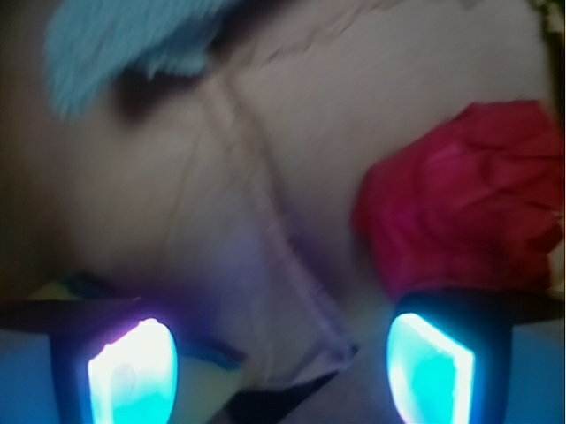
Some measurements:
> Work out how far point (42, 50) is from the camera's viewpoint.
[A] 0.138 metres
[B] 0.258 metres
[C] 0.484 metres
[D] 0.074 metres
D
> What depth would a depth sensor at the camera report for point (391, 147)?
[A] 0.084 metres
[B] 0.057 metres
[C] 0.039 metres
A
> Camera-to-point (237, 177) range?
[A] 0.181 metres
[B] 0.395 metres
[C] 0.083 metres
C
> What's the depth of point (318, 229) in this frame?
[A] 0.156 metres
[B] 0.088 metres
B
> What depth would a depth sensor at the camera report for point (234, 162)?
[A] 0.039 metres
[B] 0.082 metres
B
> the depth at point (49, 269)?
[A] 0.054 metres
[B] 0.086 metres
B
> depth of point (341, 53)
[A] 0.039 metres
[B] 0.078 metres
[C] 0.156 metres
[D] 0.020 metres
B
